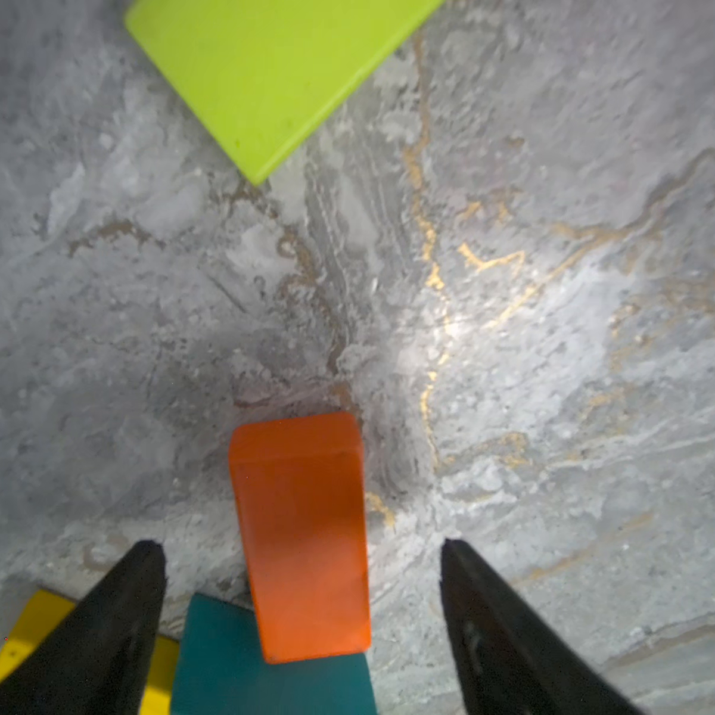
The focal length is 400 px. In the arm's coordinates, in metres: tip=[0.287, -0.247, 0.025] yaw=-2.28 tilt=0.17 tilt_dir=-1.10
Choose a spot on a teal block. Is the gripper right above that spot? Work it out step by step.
Teal block: at (223, 670)
Spot straight below the gripper: (304, 564)
Gap right in the image ≈ -0.021 m
Gap up in the image ≈ -0.029 m
Image right, in the arm's axes = (cos(yaw), sin(yaw)) = (cos(-2.28), sin(-2.28)) = (-0.651, -0.759)
Image up, in the arm's axes = (-sin(yaw), cos(yaw)) = (0.759, -0.651)
Move = gap right × image right + gap up × image up = -0.021 × (-0.651, -0.759) + (-0.029) × (0.759, -0.651) = (-0.008, 0.035) m
New position = tip + move = (0.287, -0.247) + (-0.008, 0.035) = (0.279, -0.212) m
Length of the move = √((-0.008)² + 0.035²) = 0.036 m
Lined up (within 0.02 m)? 0.036 ≥ 0.02, so no
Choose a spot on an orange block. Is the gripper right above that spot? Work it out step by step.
Orange block: at (298, 494)
Spot straight below the gripper: (304, 564)
Gap right in the image ≈ -0.002 m
Gap up in the image ≈ 0.021 m
Image right, in the arm's axes = (cos(yaw), sin(yaw)) = (cos(-2.28), sin(-2.28)) = (-0.651, -0.759)
Image up, in the arm's axes = (-sin(yaw), cos(yaw)) = (0.759, -0.651)
Move = gap right × image right + gap up × image up = -0.002 × (-0.651, -0.759) + 0.021 × (0.759, -0.651) = (0.017, -0.012) m
New position = tip + move = (0.287, -0.247) + (0.017, -0.012) = (0.304, -0.259) m
Length of the move = √(0.017² + (-0.012)²) = 0.021 m
Lined up (within 0.02 m)? 0.021 ≥ 0.02, so no
